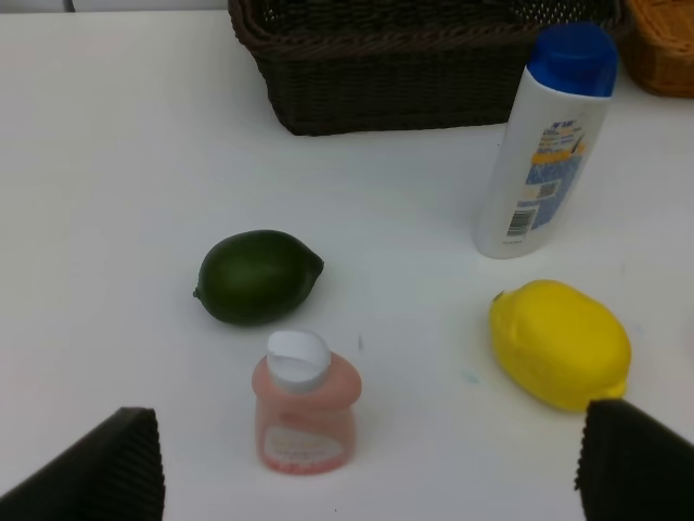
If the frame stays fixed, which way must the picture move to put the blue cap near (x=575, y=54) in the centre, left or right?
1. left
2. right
1
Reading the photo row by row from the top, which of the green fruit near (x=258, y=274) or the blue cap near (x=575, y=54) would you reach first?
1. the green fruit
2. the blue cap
2
